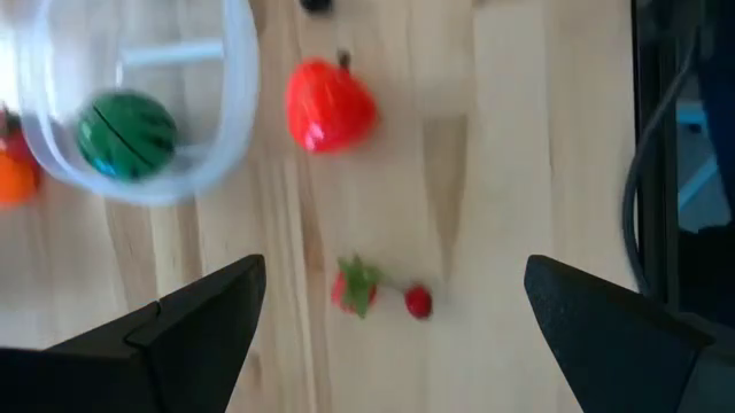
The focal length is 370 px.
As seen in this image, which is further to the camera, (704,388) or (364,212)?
(364,212)

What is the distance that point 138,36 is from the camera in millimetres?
290

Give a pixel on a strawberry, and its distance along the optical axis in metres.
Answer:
[357, 286], 0.264 metres

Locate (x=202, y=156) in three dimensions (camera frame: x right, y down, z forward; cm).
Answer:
(-13.0, -4.1, 28.6)

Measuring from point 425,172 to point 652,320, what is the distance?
194 millimetres

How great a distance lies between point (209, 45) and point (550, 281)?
28.6cm

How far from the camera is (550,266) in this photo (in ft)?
0.321

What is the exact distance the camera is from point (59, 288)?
1.063 ft

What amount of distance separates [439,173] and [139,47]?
0.254 m

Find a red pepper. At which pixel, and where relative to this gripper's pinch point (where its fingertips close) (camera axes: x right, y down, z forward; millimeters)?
[330, 106], offset (-34, -81, 111)

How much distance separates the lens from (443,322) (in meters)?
0.260

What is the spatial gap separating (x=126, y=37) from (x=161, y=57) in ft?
0.118

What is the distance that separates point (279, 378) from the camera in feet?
0.947

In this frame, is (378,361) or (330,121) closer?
(330,121)

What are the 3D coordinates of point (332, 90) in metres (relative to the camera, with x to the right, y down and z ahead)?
(-0.022, -0.070, 0.219)

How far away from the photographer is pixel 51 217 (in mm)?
320

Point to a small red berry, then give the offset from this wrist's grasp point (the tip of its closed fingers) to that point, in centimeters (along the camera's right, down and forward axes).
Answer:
(419, 301), offset (2.3, 4.3, 14.4)

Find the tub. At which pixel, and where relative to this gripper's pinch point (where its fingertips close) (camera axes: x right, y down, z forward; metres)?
(236, 103), offset (-0.111, -0.099, 0.168)

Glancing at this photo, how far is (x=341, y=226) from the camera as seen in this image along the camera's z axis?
27.0 cm

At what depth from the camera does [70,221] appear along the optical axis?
0.316 m

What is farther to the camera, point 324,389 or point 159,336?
point 324,389
